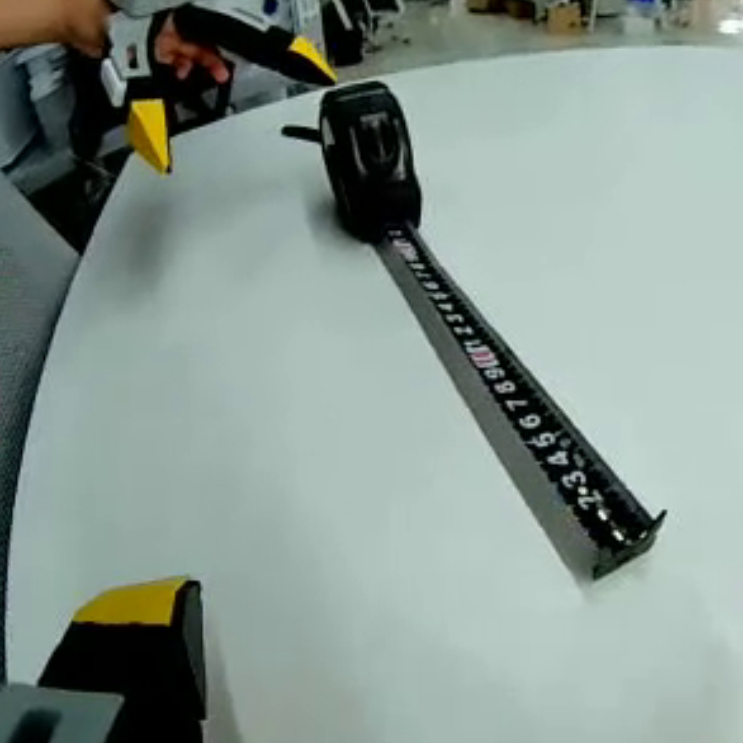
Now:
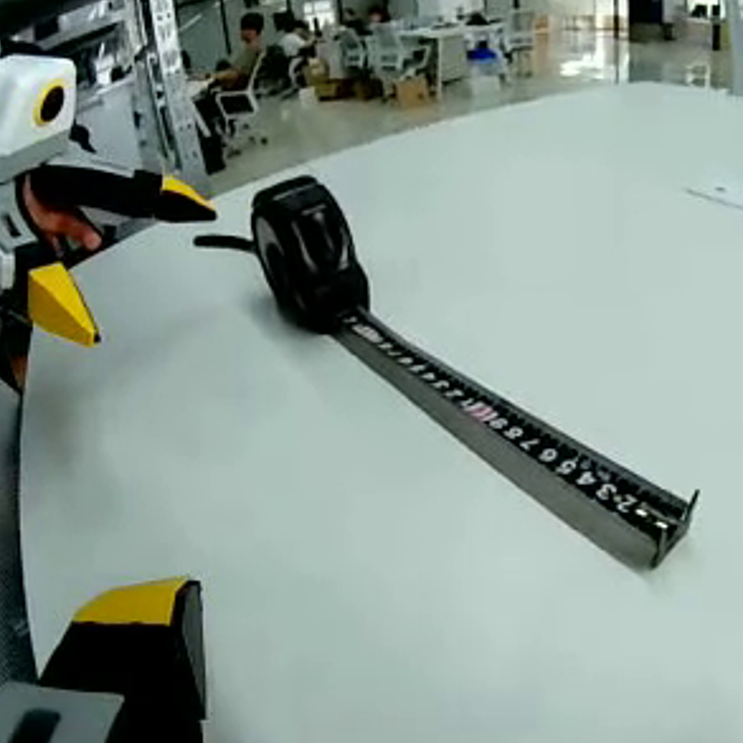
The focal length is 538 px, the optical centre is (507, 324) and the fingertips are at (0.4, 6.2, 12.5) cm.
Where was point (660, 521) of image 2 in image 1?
[617, 531]
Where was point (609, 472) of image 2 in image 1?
[585, 459]
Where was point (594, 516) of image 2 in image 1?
[552, 506]
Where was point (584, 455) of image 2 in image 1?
[567, 431]
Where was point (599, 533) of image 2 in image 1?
[554, 527]
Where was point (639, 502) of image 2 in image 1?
[604, 503]
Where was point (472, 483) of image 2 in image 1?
[455, 432]
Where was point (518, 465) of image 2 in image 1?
[498, 424]
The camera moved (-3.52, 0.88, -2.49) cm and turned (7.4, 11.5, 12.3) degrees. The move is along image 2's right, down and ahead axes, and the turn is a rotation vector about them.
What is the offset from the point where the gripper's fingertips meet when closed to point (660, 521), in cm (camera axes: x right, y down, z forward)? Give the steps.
In image 1: (617, 531)
Lens distortion: large, but it has little effect on this depth
Corrected for the turn = (617, 531) rotated by (-7.4, -11.5, -12.3) degrees = (561, 589)
Disparity in x = 561 - 660 = -99 px
Pixels from centre = 561 - 507 = 54 px
Depth = (focal length × move right - pixels from centre × move ahead) / disparity = (538 × (-3.52) - 54 × (-2.49)) / (-99) = (-1893.76 - (-134.46)) / (-99) = -1759.3 / (-99) = 17.8 cm
Right of the camera ≈ 5.5 cm
Down from the camera ≈ 7.0 cm
Offset = (right, down, depth) - fingertips = (5.5, 7.0, 17.8) - (0.4, 6.2, 12.5) = (5.1, 0.8, 5.3) cm
Is that point where the fingertips would close? no
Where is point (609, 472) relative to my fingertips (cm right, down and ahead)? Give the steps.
In image 1: (585, 459)
Lens distortion: small
Corrected for the turn = (585, 459) rotated by (-7.4, -11.5, -12.3) degrees = (513, 524)
Disparity in x = 513 - 609 = -96 px
Pixels from centre = 513 - 507 = 6 px
Depth = (focal length × move right - pixels from centre × move ahead) / disparity = (538 × (-3.52) - 6 × (-2.49)) / (-96) = (-1893.76 - (-14.94)) / (-96) = -1878.82 / (-96) = 19.6 cm
Right of the camera ≈ 3.9 cm
Down from the camera ≈ 5.6 cm
Offset = (right, down, depth) - fingertips = (3.9, 5.6, 19.6) - (0.4, 6.2, 12.5) = (3.5, -0.6, 7.1) cm
Is that point where the fingertips would close? no
